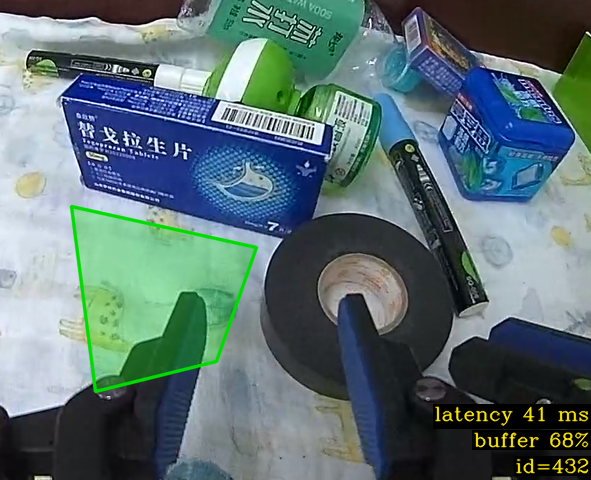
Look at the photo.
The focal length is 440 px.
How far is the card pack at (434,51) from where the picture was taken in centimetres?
21.7 centimeters
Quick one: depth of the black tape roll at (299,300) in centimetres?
15.3 centimeters
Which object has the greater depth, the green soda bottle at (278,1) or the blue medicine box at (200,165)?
The green soda bottle
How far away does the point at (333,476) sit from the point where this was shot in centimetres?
13.4 centimeters
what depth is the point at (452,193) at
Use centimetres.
22.1 centimeters
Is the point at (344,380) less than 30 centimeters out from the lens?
Yes
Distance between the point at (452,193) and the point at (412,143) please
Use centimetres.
3.5 centimeters
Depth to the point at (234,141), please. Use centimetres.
14.7 centimeters
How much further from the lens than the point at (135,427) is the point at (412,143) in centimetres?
14.2 centimeters
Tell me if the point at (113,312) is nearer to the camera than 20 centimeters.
Yes
